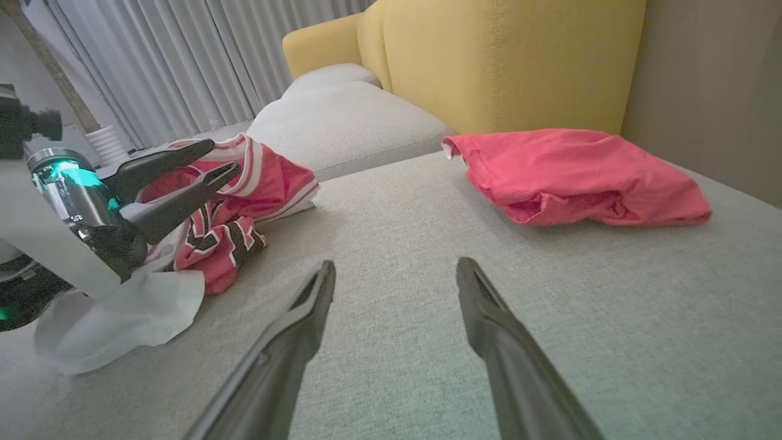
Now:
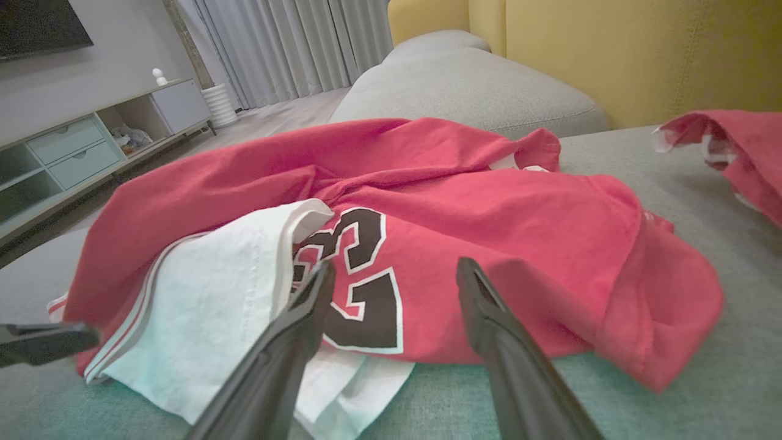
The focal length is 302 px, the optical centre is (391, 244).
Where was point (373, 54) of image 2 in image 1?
[274, 87]
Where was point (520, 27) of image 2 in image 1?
[397, 64]
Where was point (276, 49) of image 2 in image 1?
[169, 86]
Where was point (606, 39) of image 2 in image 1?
[448, 78]
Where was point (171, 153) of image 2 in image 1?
hidden
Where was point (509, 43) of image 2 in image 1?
[392, 77]
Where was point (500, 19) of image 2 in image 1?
[382, 56]
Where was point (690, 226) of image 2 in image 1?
[459, 207]
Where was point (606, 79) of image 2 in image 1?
[453, 108]
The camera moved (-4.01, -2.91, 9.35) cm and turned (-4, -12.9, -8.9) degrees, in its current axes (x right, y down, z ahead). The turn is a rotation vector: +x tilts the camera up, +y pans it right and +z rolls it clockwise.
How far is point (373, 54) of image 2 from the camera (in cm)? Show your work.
Match in image 1: (274, 87)
Lens distortion: small
Without the rotation = (274, 87) rotated by (4, 12.9, 8.9) degrees = (370, 57)
Shift in x = 370 − 373 = -3 px, too small to triangulate
Estimated depth ≈ 311.2 cm
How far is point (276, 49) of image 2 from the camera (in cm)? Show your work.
Match in image 1: (169, 86)
Lens distortion: small
Without the rotation = (169, 86) rotated by (4, 12.9, 8.9) degrees = (279, 53)
Shift in y = 53 − 49 = 4 px, too small to triangulate
Estimated depth ≈ 316.3 cm
